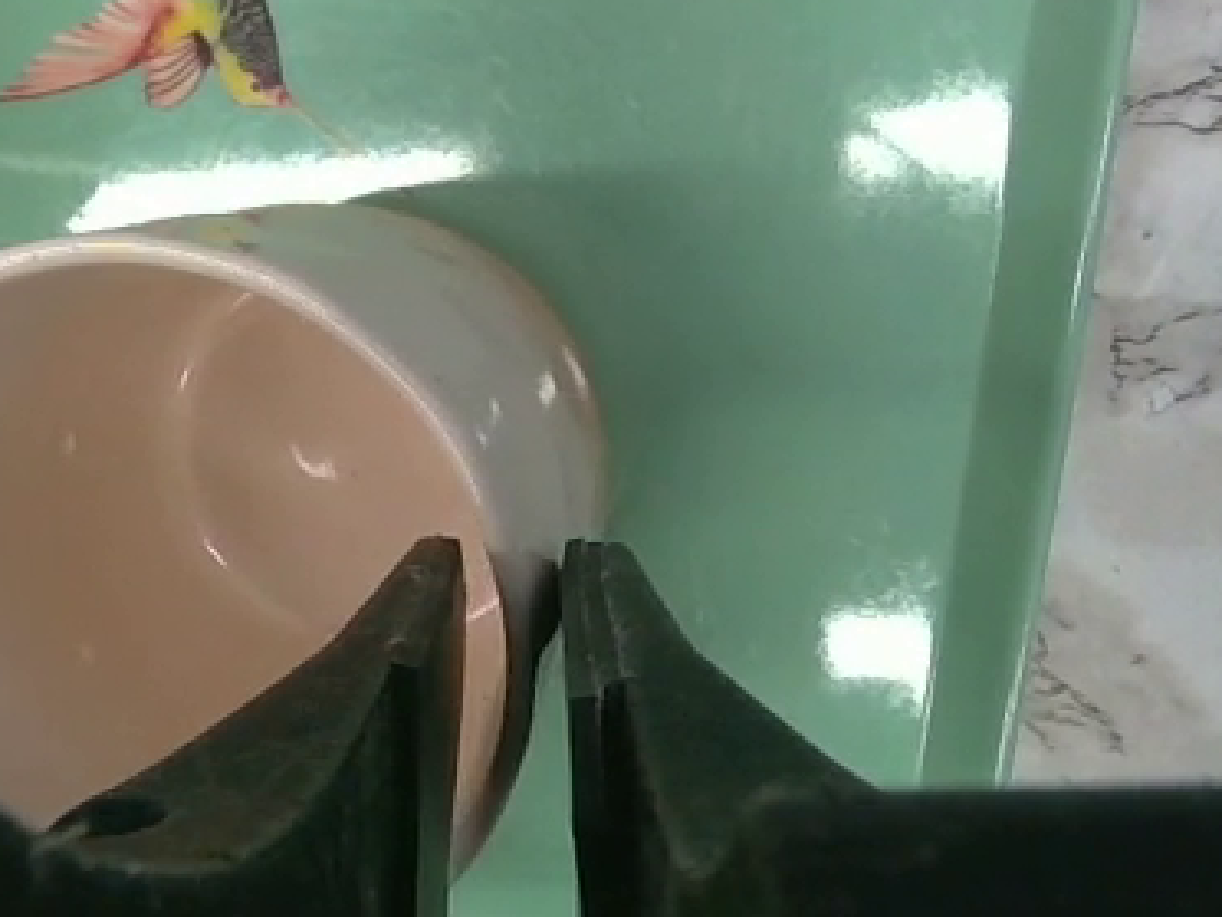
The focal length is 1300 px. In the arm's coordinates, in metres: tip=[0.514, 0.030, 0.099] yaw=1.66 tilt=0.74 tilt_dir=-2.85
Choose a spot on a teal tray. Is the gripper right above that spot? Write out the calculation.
Teal tray: pixel (790, 152)
Spot straight below the gripper: (515, 562)
Offset right in the picture ≈ 0.029 m
Offset up in the picture ≈ 0.049 m
Picture right, in the arm's axes = (cos(yaw), sin(yaw)) = (cos(1.66), sin(1.66)) = (-0.089, 0.996)
Picture up, in the arm's axes = (-sin(yaw), cos(yaw)) = (-0.996, -0.089)
Move = offset right × picture right + offset up × picture up = 0.029 × (-0.089, 0.996) + 0.049 × (-0.996, -0.089) = (-0.051, 0.025) m
New position = tip + move = (0.514, 0.030) + (-0.051, 0.025) = (0.463, 0.055) m
Distance to move = √((-0.051)² + 0.025²) = 0.057 m
Lined up (within 0.02 m)? 0.057 ≥ 0.02, so no
